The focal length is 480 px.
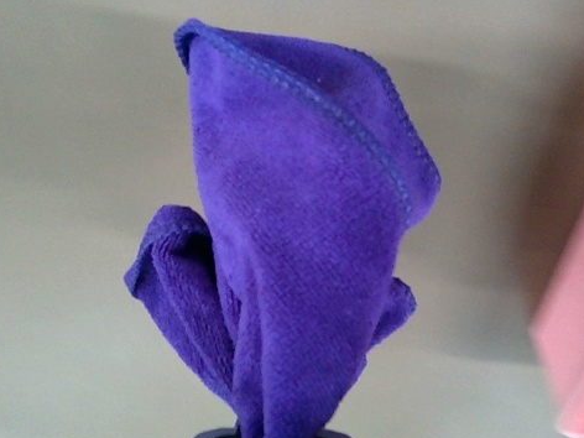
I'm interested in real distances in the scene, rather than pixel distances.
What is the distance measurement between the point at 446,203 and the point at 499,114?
7.7 centimetres

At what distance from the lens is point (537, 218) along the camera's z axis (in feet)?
1.213

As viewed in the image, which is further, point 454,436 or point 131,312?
point 454,436

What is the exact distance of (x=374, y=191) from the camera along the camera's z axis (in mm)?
128

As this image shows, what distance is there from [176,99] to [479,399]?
1.361ft

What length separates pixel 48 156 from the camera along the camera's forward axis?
1.234ft

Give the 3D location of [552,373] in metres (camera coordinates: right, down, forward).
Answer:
(0.210, 0.124, 0.370)

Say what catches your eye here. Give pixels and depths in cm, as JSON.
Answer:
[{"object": "purple cloth", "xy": [300, 223], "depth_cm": 12.4}]

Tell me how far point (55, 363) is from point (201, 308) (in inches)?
16.68

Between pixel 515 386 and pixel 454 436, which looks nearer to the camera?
pixel 515 386

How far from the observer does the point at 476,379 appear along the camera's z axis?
47.0cm

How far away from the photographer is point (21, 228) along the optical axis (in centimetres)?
41.4

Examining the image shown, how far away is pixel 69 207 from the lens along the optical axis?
39.9cm

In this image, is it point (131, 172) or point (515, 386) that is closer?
point (131, 172)

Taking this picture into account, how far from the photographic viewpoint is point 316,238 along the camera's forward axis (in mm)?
122

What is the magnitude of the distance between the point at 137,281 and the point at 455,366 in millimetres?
373

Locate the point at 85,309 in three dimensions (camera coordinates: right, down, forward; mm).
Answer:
(-195, 87, 460)

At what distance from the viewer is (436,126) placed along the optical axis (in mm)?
339
